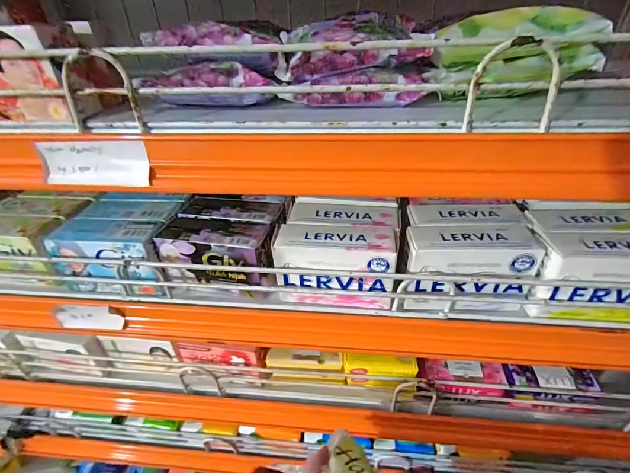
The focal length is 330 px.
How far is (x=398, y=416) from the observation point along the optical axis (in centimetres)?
38.0

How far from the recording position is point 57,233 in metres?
0.285

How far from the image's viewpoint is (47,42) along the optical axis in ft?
0.683

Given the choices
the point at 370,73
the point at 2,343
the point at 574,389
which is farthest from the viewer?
the point at 2,343

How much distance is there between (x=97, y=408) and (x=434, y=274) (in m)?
0.490

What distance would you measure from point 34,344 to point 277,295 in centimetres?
31.4

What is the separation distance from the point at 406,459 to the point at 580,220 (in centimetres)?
35.6

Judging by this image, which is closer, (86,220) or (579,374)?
(86,220)

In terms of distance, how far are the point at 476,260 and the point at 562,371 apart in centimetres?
20.0

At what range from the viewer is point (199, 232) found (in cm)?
28.3

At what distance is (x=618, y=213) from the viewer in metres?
0.275

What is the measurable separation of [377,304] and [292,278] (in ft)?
0.240

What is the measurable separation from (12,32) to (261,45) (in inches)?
5.77

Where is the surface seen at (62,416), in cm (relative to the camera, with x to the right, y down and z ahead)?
(-35.8, 25.4, 47.4)

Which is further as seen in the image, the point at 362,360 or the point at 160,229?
the point at 362,360

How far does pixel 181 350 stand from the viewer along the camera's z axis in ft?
1.230

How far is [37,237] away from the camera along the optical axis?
287mm

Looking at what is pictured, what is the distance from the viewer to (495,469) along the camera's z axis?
0.429 meters

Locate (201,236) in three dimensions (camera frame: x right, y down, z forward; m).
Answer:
(-0.094, 0.000, 0.277)

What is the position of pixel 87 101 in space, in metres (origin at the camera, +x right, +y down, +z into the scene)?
(-0.161, -0.096, 0.237)

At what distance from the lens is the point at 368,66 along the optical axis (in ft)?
0.740

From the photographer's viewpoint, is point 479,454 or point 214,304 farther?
point 479,454

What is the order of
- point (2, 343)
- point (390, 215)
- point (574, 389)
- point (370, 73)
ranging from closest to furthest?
point (370, 73) → point (390, 215) → point (574, 389) → point (2, 343)
